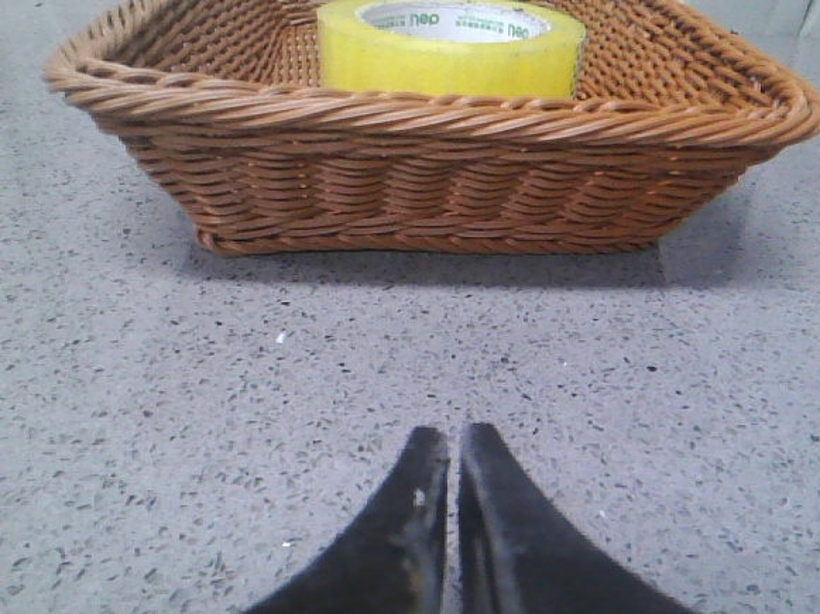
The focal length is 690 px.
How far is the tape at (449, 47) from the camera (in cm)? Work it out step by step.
Real size ≈ 10.3 cm
Opposite edges: (318, 44), (582, 50)
Size in the image = sqrt((582 - 318)^2 + (50 - 44)^2) = 264 px
Depth = focal length * real size / size in the image = 690 * 10.3 / 264 = 26.9 cm
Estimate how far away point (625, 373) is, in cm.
21.1
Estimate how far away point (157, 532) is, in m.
0.155
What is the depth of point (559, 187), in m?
0.224
